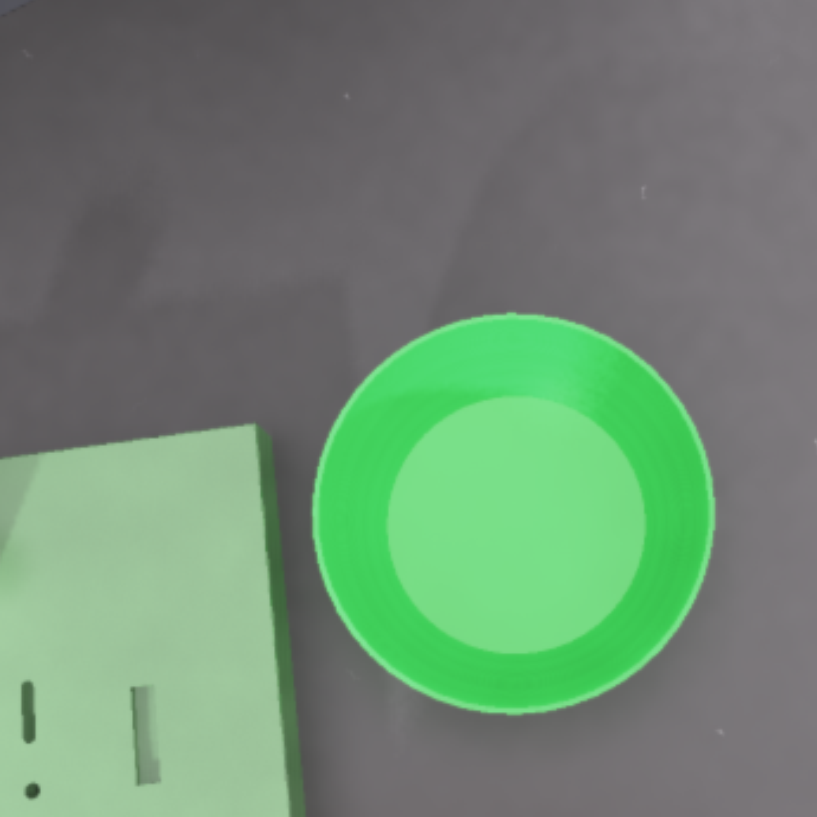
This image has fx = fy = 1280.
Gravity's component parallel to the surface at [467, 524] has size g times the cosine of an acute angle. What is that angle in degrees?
90 deg
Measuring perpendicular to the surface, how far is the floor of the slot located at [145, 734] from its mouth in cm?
0.4 centimeters
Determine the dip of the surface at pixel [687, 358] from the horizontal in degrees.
0 deg
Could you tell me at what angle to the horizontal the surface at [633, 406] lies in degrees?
61 deg
